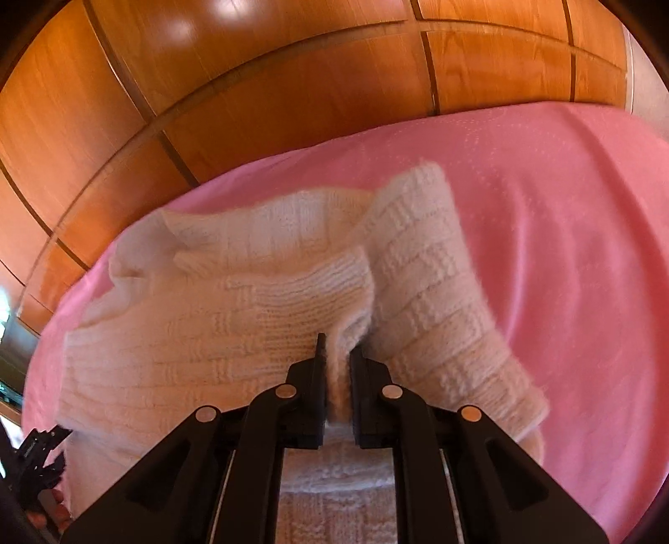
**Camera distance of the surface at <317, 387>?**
8.1 cm

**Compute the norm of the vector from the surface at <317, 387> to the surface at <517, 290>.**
11.3 cm

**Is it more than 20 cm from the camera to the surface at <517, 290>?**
No

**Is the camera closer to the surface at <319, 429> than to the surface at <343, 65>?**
Yes

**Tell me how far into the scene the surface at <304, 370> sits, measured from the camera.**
9.0 cm

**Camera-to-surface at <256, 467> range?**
4.7 cm

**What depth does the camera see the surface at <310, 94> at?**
26.0 cm

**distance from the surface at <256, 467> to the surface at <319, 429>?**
2.4 cm

